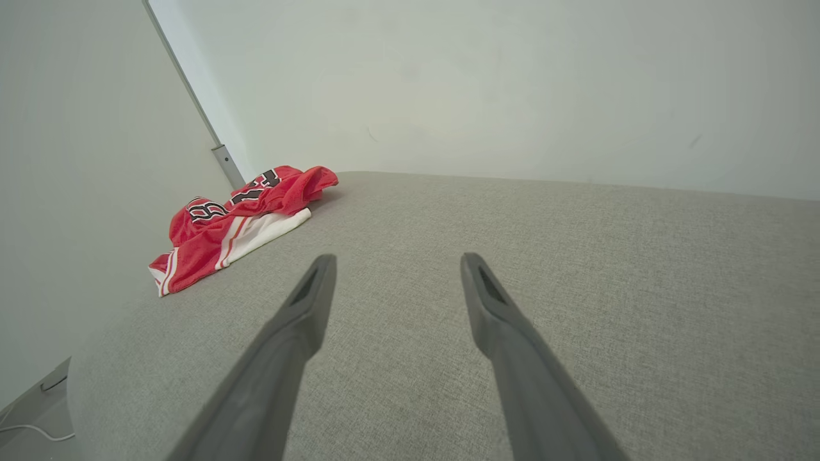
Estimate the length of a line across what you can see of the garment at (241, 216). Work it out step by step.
True size ≈ 27.0 cm
Edges: (149, 265), (330, 170)
Apparent size = √((330 − 149)² + (265 − 170)²) = 204 px
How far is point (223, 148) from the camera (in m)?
0.993
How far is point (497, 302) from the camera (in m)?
0.086
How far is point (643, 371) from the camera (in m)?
0.156
